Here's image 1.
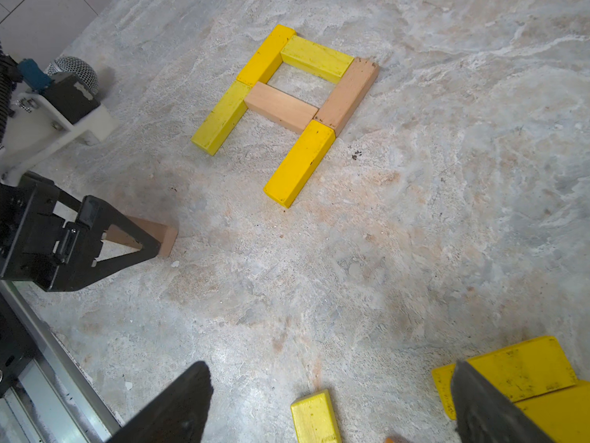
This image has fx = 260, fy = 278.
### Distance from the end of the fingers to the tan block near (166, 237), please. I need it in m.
0.264 metres

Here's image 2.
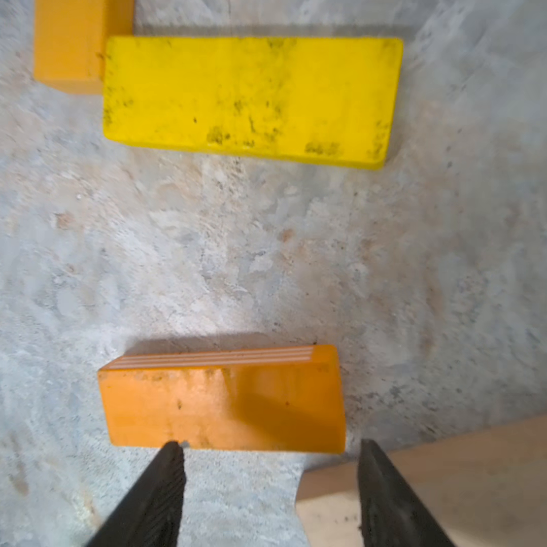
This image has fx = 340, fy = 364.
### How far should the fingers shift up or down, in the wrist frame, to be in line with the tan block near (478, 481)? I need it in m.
0.010 metres down

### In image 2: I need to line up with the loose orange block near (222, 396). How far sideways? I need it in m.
0.015 metres left

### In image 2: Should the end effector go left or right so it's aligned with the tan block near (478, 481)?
Right

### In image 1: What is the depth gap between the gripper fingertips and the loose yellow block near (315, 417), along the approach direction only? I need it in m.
0.056 metres

